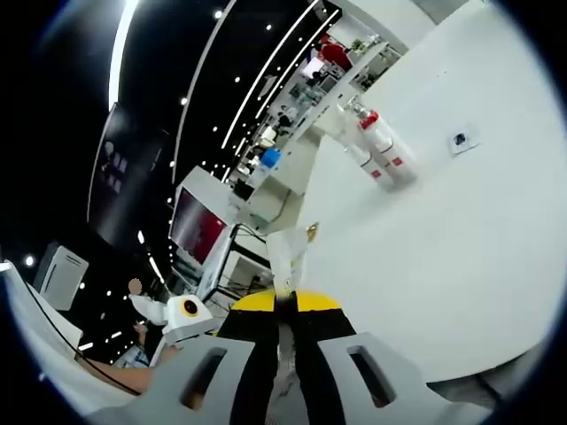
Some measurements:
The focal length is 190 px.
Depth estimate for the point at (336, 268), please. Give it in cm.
Its depth is about 33.4cm.
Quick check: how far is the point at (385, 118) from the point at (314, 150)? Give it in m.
Looks like 2.437m.
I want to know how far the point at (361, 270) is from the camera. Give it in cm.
Estimated at 27.4cm.
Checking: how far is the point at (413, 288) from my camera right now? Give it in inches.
Roughly 6.8in.
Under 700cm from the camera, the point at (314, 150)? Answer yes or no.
yes
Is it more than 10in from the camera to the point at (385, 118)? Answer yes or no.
yes
